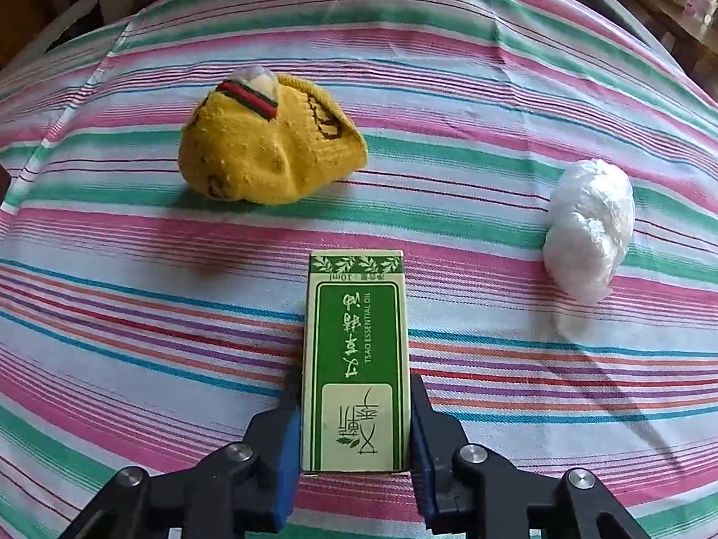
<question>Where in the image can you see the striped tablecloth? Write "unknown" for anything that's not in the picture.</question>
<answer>119,347</answer>
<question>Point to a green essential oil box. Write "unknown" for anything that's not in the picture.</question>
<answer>357,359</answer>
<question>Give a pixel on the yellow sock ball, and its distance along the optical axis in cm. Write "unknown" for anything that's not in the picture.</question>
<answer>267,145, 13.2 centimetres</answer>
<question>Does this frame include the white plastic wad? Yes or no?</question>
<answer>Yes.</answer>
